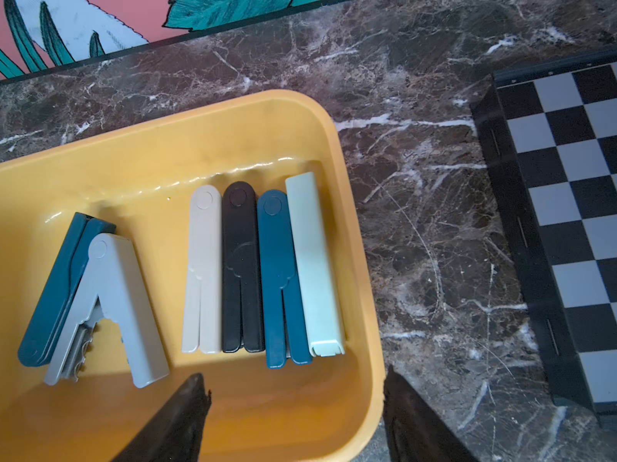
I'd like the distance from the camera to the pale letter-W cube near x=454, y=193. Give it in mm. Pale letter-W cube not found
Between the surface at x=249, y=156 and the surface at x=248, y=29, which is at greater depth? surface at x=248, y=29
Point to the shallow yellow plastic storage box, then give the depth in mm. x=361, y=280, 172 mm
